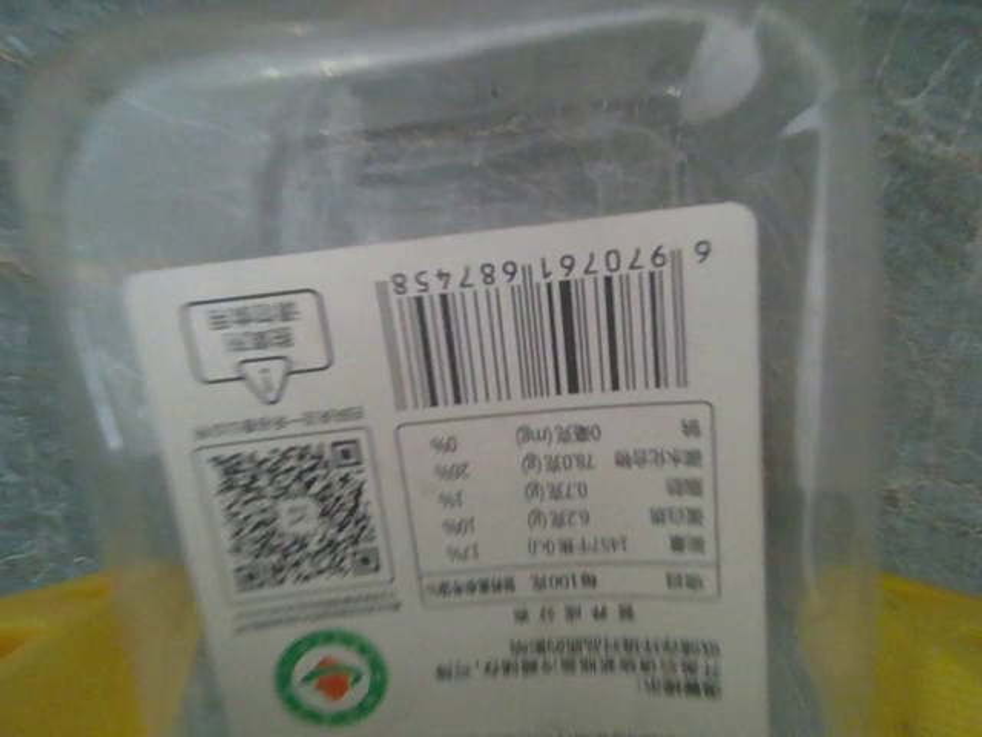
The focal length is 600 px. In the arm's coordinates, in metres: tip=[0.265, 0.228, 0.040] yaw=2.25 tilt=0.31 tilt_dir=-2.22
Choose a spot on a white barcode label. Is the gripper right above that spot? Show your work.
White barcode label: at (482, 487)
Going straight down, the gripper lands at: (508, 521)
Offset right in the image ≈ -0.005 m
Offset up in the image ≈ 0.007 m
Image right, in the arm's axes = (cos(yaw), sin(yaw)) = (cos(2.25), sin(2.25)) = (-0.628, 0.778)
Image up, in the arm's axes = (-sin(yaw), cos(yaw)) = (-0.778, -0.628)
Move = offset right × image right + offset up × image up = -0.005 × (-0.628, 0.778) + 0.007 × (-0.778, -0.628) = (-0.002, -0.008) m
Target = tip + move = (0.265, 0.228) + (-0.002, -0.008) = (0.263, 0.220) m
Length of the move = √((-0.002)² + (-0.008)²) = 0.008 m
Lined up (within 0.02 m)? 0.008 < 0.02, so yes
